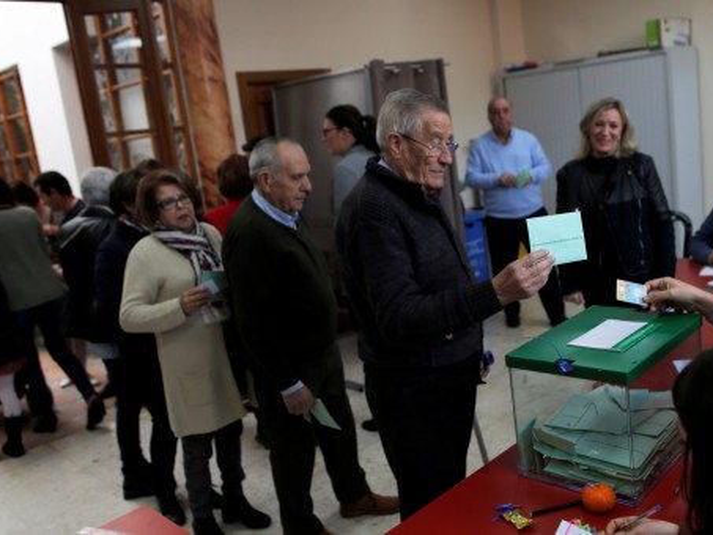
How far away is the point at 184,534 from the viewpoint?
1588 mm

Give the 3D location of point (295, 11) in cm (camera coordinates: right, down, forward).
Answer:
(-46, -194, 524)

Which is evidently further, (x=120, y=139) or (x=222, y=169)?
(x=120, y=139)

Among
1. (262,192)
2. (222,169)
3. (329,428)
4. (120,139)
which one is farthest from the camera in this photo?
(120,139)

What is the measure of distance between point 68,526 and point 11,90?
5940 millimetres

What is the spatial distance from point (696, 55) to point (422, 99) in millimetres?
4957

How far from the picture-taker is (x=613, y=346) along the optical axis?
55.4 inches

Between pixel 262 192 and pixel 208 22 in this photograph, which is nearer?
pixel 262 192

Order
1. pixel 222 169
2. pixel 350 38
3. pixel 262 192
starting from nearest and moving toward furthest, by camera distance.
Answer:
pixel 262 192, pixel 222 169, pixel 350 38

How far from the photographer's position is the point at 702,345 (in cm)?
198

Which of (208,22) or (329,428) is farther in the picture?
(208,22)

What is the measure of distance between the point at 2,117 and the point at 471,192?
17.0ft

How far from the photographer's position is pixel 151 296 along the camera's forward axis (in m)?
2.41

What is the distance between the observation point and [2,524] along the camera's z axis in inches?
124

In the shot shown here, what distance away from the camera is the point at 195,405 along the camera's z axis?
2500 mm

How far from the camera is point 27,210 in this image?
4.17 meters

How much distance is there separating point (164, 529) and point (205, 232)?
1.26 m

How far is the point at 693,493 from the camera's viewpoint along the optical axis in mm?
890

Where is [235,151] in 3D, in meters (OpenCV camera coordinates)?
(-0.86, -0.82, 4.96)

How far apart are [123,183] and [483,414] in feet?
6.74

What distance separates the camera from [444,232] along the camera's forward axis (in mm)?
1629

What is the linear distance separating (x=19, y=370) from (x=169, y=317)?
7.21 ft

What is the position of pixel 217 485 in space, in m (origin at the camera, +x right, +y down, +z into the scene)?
(-0.62, 0.98, 3.13)
